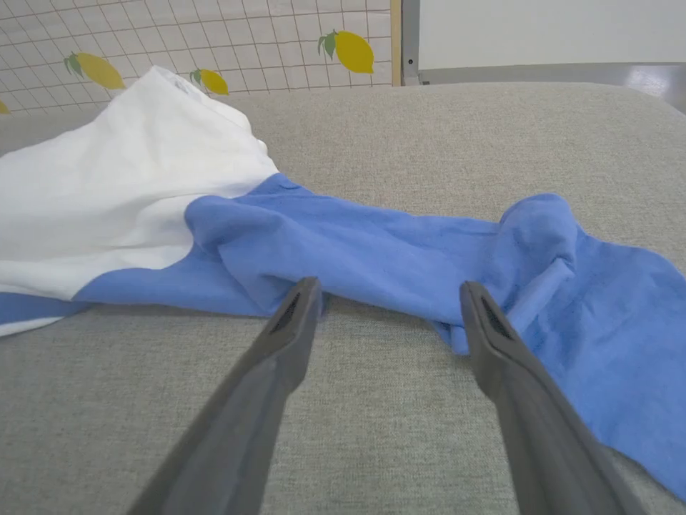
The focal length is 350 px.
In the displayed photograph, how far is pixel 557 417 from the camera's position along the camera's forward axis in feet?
0.198

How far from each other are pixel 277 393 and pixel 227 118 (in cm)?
21.1

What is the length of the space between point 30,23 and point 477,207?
1033 millimetres

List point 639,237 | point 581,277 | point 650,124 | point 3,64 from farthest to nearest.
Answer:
1. point 3,64
2. point 650,124
3. point 639,237
4. point 581,277

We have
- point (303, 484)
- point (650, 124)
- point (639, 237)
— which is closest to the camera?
point (303, 484)

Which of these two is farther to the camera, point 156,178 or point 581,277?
point 156,178

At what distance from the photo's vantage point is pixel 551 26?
82.5 cm

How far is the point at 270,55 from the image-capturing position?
78.8cm

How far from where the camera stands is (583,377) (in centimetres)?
15.0

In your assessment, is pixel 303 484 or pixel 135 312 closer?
pixel 303 484

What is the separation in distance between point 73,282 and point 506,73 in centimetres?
108.9

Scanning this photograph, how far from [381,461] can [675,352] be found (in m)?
0.155

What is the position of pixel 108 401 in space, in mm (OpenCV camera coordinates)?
(-112, 69, 177)

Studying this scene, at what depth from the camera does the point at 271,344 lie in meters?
0.082

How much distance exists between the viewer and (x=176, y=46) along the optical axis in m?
0.785

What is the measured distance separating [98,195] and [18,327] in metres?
0.085

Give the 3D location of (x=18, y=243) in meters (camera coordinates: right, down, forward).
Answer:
(-0.174, -0.008, 0.201)

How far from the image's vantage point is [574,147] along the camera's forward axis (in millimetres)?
261

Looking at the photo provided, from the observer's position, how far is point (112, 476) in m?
0.158

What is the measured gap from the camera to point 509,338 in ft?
0.266

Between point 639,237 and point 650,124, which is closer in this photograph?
point 639,237

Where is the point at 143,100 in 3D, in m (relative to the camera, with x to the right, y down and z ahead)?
(-0.128, -0.101, 0.236)

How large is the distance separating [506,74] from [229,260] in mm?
1048
